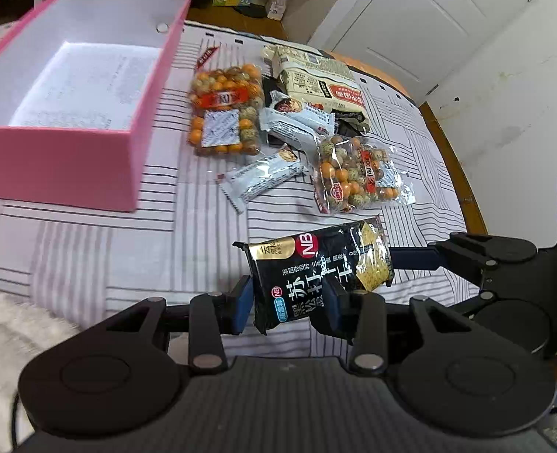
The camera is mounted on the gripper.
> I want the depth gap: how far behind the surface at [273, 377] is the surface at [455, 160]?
~1.371 m.
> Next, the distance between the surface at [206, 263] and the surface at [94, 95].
~0.248 m.
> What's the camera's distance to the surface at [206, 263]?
~0.243 m.
